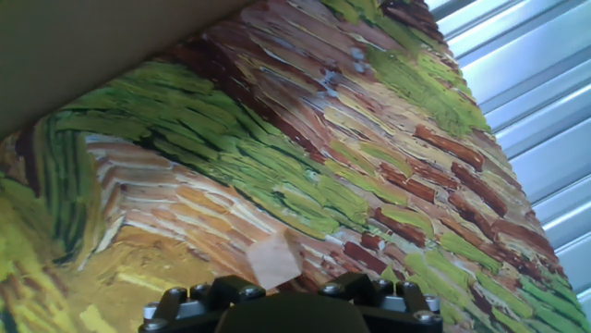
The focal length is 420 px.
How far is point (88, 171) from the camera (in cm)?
32.4
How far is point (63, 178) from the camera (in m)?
0.324
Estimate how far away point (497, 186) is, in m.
0.319
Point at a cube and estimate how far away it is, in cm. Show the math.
Position in the image: (273, 257)
Edge pixels: (266, 237), (287, 280)
Apparent span = √((287 - 266)² + (280 - 237)²) = 48 px
Real span ≈ 3.3 cm
Depth = focal length × real span / apparent span = 420 × 3.3 / 48 = 28.9 cm
